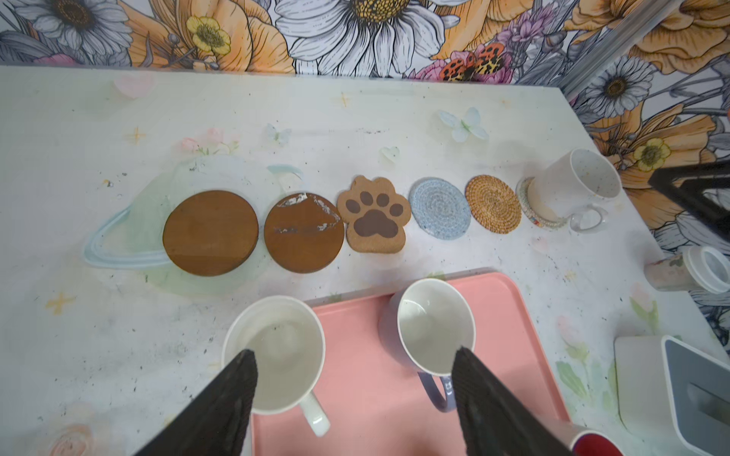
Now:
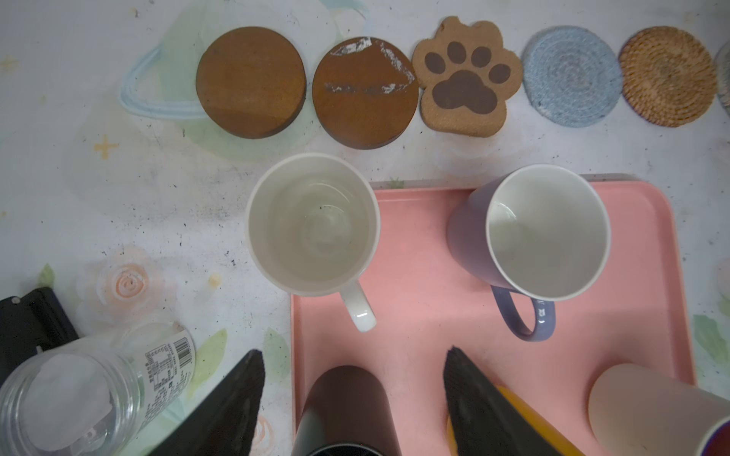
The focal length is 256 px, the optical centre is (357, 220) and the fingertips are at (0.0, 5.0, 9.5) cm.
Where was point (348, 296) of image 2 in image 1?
[305, 405]
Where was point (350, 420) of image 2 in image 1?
out of view
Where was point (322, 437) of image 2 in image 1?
out of view
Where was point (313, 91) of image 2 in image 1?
[265, 233]
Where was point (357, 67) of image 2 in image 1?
[298, 214]
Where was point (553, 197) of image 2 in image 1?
[438, 297]
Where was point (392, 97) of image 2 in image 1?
[325, 232]
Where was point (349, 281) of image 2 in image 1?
[306, 393]
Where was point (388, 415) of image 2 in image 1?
out of view
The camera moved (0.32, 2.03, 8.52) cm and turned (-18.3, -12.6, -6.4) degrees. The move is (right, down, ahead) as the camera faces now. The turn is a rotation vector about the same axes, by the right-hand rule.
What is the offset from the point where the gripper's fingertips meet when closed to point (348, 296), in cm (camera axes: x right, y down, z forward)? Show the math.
Same point in image 1: (305, 405)
Lens distortion: small
Without the rotation = (305, 405) rotated by (18.3, 12.6, 6.4) degrees = (353, 296)
Parallax in x = 353 − 348 = 5 px, too small to triangulate
Depth by eye ≈ 16.1 cm
Right of the camera ≈ -0.5 cm
Down from the camera ≈ 4.5 cm
Offset = (right, down, depth) − fingertips = (-0.5, 4.5, 16.1) − (0.0, 5.0, 9.5) = (-0.5, -0.5, 6.6) cm
If I closed now, would that point be between the fingertips? no
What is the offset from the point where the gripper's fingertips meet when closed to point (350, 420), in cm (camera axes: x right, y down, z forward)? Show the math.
Same point in image 1: out of view, so can't triangulate
Depth by eye ≈ 17.3 cm
Right of the camera ≈ -0.5 cm
Down from the camera ≈ 12.6 cm
Offset = (right, down, depth) − fingertips = (-0.5, 12.6, 17.3) − (0.0, 5.0, 9.5) = (-0.5, 7.6, 7.8) cm
If I closed now, would that point be between the fingertips? no
